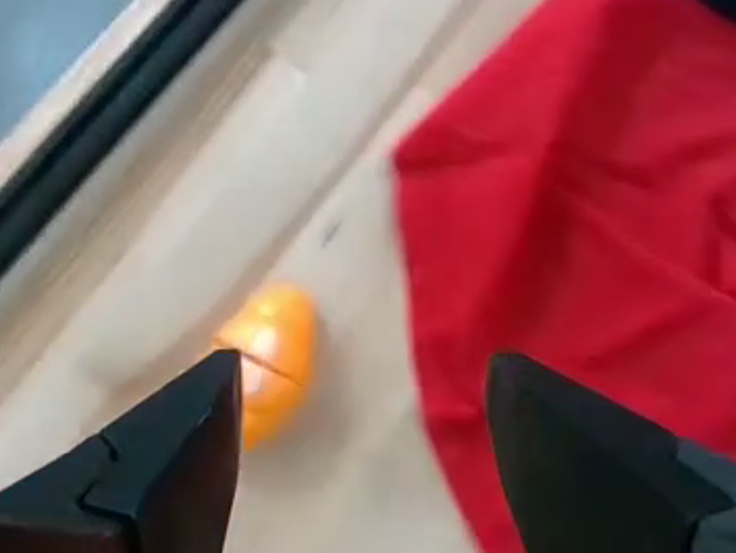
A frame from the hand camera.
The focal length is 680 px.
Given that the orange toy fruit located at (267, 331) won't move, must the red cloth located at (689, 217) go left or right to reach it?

left

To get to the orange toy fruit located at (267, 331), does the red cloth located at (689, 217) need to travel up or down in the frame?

down

